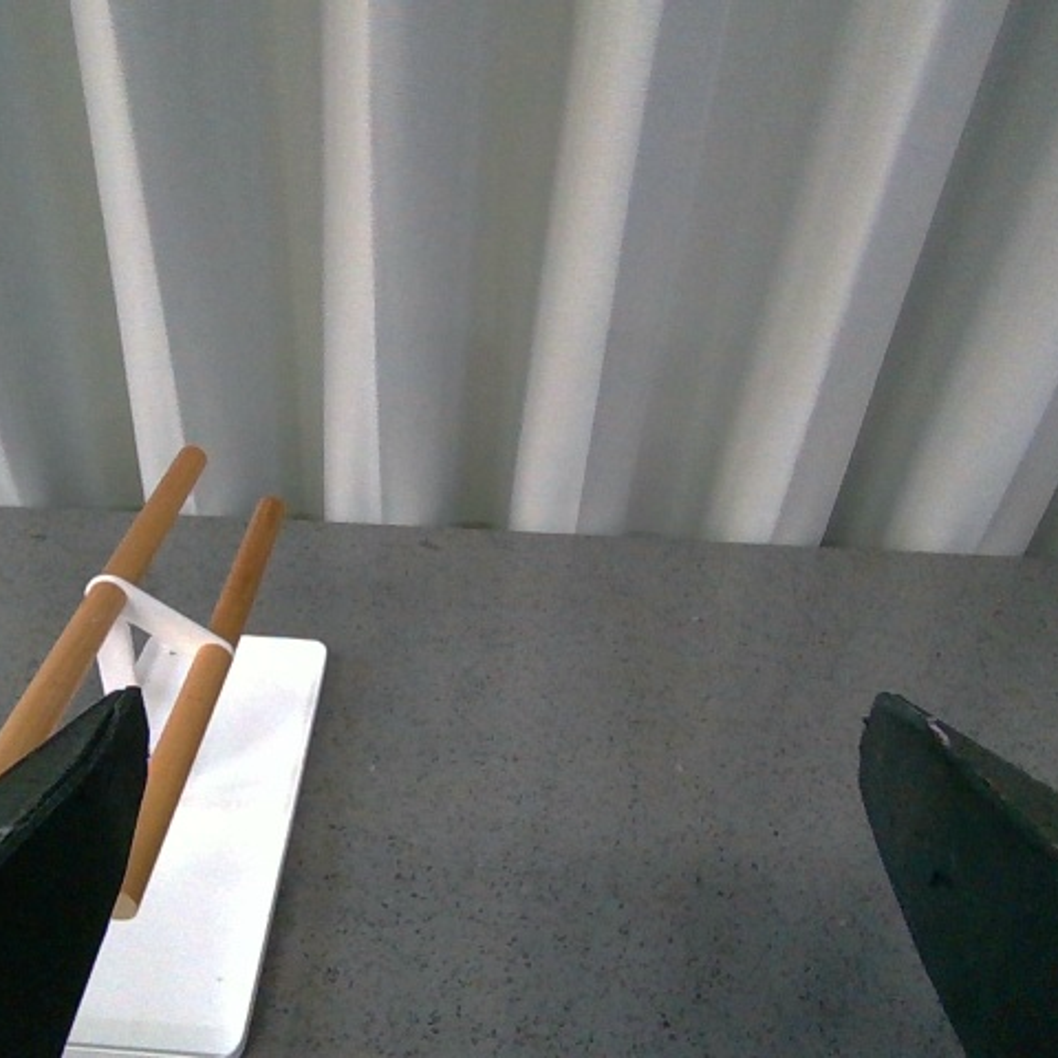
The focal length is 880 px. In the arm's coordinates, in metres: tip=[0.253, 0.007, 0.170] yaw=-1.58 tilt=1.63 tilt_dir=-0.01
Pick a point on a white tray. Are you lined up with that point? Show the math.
White tray: at (175, 979)
Spot straight below the gripper: below the image
Gap right in the image: about -0.100 m
Gap up in the image: about 0.160 m
Image right, in the arm's axes = (cos(yaw), sin(yaw)) = (cos(-1.58), sin(-1.58)) = (-0.009, -1.000)
Image up, in the arm's axes = (-sin(yaw), cos(yaw)) = (1.000, -0.009)
Move = gap right * image right + gap up * image up = -0.100 * (-0.009, -1.000) + 0.160 * (1.000, -0.009) = (0.161, 0.099) m
Target = tip + move = (0.253, 0.007) + (0.161, 0.099) = (0.414, 0.106) m
Distance to move = sqrt(0.161^2 + 0.099^2) = 0.189 m
Lined up (within 0.02 m)? 0.189 >= 0.02, so no
